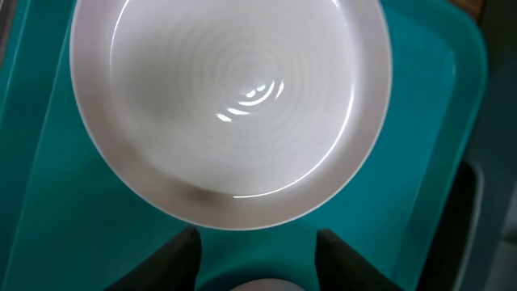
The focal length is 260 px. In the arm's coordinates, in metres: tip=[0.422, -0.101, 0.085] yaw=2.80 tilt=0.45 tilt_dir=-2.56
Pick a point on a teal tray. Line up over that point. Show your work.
Teal tray: at (81, 229)
Where the gripper would land: (222, 185)
Gap right in the picture ≈ -0.085 m
Gap up in the picture ≈ -0.024 m
Picture right, in the arm's axes = (cos(yaw), sin(yaw)) = (cos(2.80), sin(2.80)) = (-0.942, 0.335)
Picture up, in the arm's axes = (-sin(yaw), cos(yaw)) = (-0.335, -0.942)
Move = gap right × picture right + gap up × picture up = -0.085 × (-0.942, 0.335) + (-0.024) × (-0.335, -0.942) = (0.088, -0.006) m
Target = tip + move = (0.422, -0.101) + (0.088, -0.006) = (0.510, -0.107) m
Length of the move = √(0.088² + (-0.006)²) = 0.088 m
Lined up before the move (within 0.02 m)? 0.088 ≥ 0.02, so no
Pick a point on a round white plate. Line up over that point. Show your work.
Round white plate: at (232, 88)
Where the gripper would land: (222, 185)
Gap right in the picture ≈ 0.007 m
Gap up in the picture ≈ 0.064 m
Picture right, in the arm's axes = (cos(yaw), sin(yaw)) = (cos(2.80), sin(2.80)) = (-0.942, 0.335)
Picture up, in the arm's axes = (-sin(yaw), cos(yaw)) = (-0.335, -0.942)
Move = gap right × picture right + gap up × picture up = 0.007 × (-0.942, 0.335) + 0.064 × (-0.335, -0.942) = (-0.028, -0.058) m
Target = tip + move = (0.422, -0.101) + (-0.028, -0.058) = (0.394, -0.159) m
Length of the move = √((-0.028)² + (-0.058)²) = 0.064 m
Lined up before the move (within 0.02 m)? 0.064 ≥ 0.02, so no
